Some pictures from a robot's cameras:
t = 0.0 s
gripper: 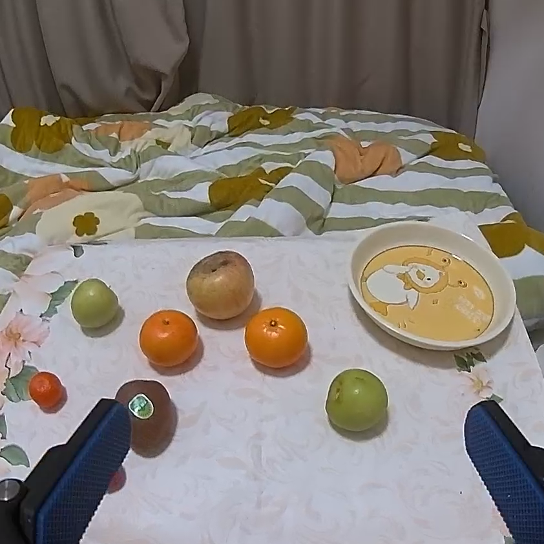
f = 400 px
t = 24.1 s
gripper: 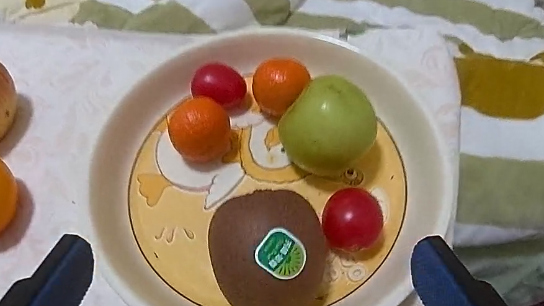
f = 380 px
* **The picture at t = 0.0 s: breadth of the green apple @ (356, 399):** 5 cm
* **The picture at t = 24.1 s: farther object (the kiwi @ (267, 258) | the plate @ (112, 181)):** the plate
